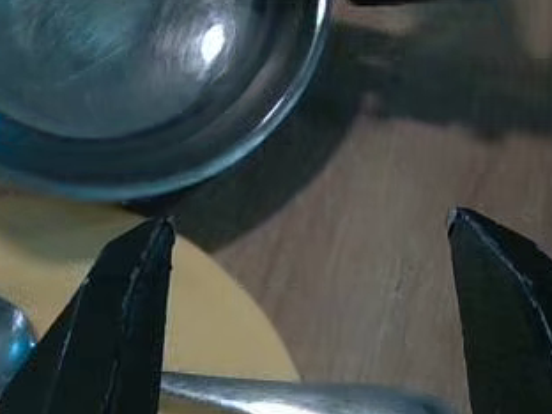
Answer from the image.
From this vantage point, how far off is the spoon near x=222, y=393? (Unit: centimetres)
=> About 20.5 cm.
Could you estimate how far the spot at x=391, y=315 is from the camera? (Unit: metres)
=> Around 0.237 m.
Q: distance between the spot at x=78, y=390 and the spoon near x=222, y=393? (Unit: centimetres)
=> My estimate is 13.6 cm.
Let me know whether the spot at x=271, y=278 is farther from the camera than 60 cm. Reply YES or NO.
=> NO
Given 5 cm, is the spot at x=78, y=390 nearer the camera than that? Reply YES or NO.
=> NO
